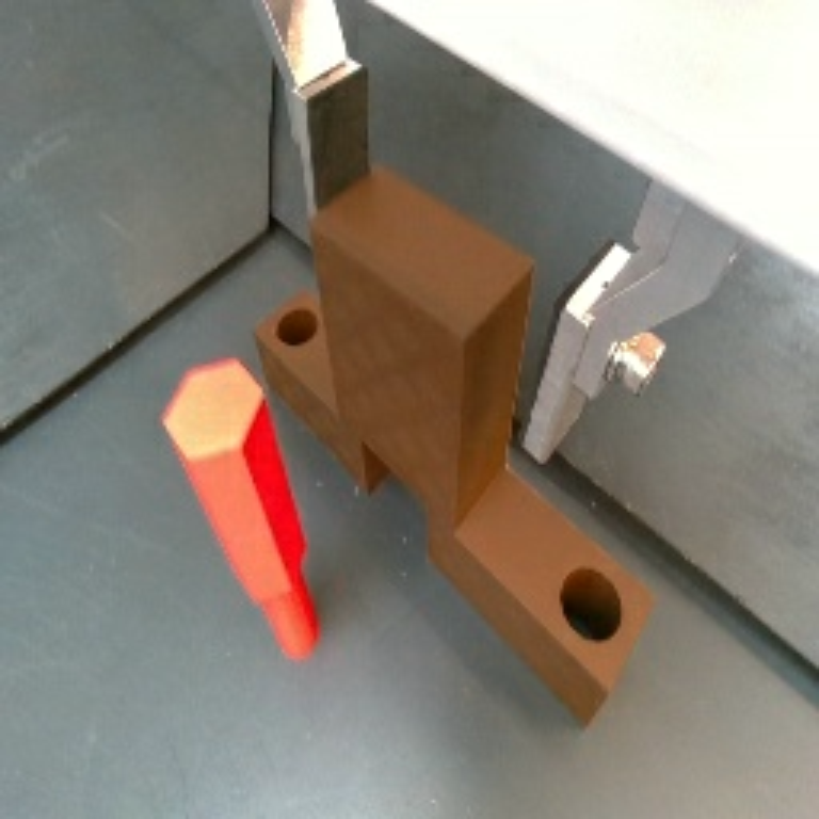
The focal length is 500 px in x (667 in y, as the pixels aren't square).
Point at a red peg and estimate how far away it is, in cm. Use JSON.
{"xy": [219, 423], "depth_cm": 11.1}
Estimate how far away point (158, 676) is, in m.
0.185
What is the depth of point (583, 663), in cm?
15.2
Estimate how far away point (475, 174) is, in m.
0.241
